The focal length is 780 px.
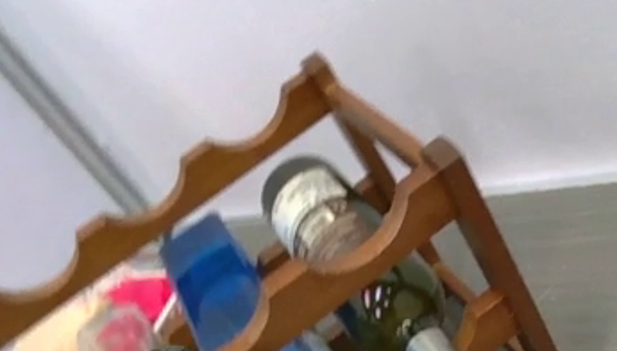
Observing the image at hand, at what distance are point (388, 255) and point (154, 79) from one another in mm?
585

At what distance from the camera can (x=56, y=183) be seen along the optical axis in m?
1.043

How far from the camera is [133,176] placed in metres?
1.107

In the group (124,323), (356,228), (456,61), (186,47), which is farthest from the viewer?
(186,47)

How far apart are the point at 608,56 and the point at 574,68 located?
0.113ft

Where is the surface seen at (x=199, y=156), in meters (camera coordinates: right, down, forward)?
(-0.078, -0.012, 0.601)

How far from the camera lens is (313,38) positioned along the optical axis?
2.673ft

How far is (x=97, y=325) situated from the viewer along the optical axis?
2.082 ft

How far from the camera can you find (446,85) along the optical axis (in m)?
0.782

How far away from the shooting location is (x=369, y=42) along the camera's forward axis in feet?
2.583

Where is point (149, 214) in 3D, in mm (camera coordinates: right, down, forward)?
(-117, 31, 611)

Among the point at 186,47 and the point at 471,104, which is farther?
the point at 186,47

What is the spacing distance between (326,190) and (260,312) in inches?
7.13

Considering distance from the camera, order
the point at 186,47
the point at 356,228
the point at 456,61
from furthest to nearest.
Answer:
the point at 186,47 > the point at 456,61 > the point at 356,228

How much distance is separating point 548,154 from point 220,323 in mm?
418

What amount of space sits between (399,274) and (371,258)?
84 mm

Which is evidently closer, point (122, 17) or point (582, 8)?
point (582, 8)

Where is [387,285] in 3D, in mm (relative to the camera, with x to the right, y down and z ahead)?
(53, 73, 510)

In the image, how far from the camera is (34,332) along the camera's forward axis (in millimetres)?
706

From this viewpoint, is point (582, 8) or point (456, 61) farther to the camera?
point (456, 61)

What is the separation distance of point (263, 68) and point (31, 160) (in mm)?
341

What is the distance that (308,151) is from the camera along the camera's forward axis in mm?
932

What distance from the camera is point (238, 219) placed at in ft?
3.426
